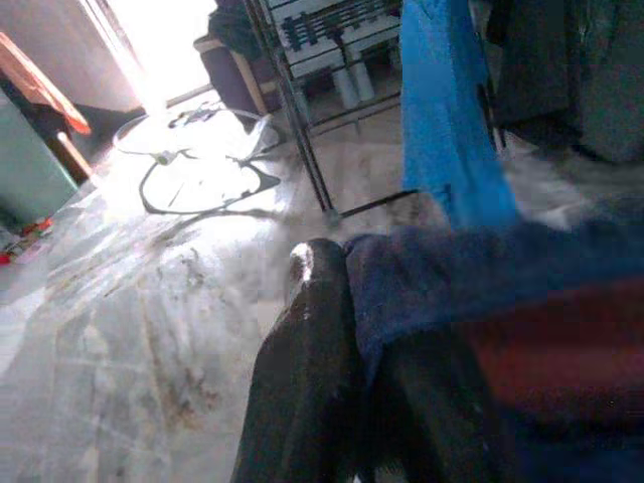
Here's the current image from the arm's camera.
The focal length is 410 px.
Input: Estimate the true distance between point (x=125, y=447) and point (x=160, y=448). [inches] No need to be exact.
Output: 4 inches
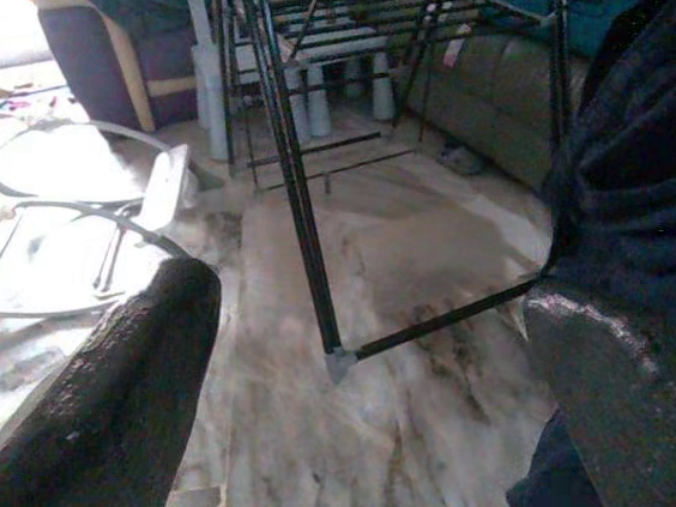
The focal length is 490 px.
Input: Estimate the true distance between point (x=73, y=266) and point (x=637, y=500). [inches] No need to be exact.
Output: 47 inches
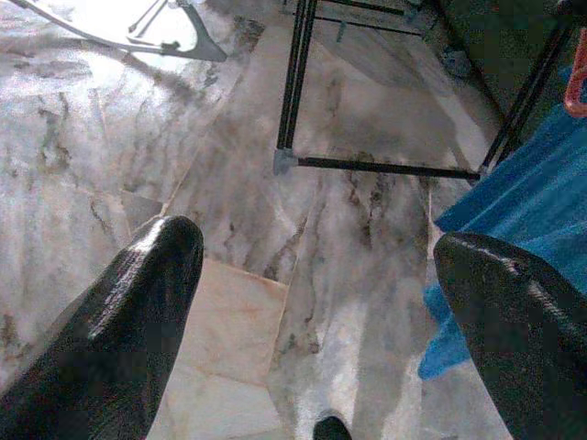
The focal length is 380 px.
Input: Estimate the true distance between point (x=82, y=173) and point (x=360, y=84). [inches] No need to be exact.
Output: 30 inches
